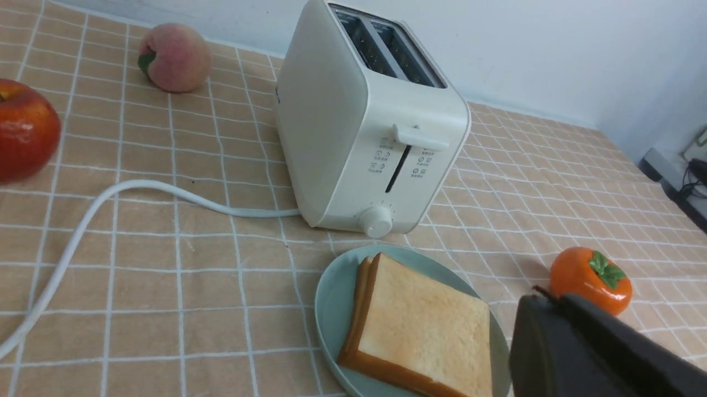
Depth comparison of the surface at (596, 108) and the surface at (427, 168): the farther is the surface at (596, 108).
Between the surface at (364, 203) and the surface at (374, 349), the greater distance from the camera belongs to the surface at (364, 203).
Between the surface at (484, 351) and the surface at (364, 203), the distance is 168 millimeters.
Ranking the surface at (674, 261) and the surface at (484, 351) by depth, the farther comes out as the surface at (674, 261).
The range from the camera to the surface at (83, 135) is 455 millimeters.
The 3D distance between the surface at (596, 108) and the surface at (427, 168) comes to 717 millimeters.
